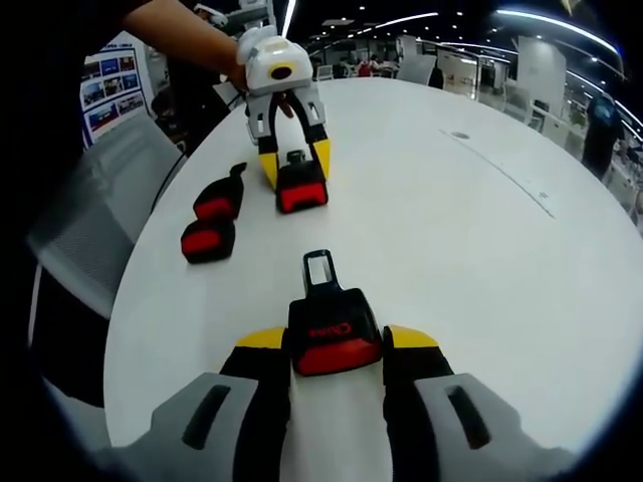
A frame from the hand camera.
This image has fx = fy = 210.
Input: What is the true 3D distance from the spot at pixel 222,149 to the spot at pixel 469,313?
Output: 54.1cm
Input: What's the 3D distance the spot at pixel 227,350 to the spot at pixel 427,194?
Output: 24.5cm
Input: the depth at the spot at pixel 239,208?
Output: 23.1cm
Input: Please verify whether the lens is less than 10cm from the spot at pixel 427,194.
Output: no
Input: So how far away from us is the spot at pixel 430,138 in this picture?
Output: 34.8cm
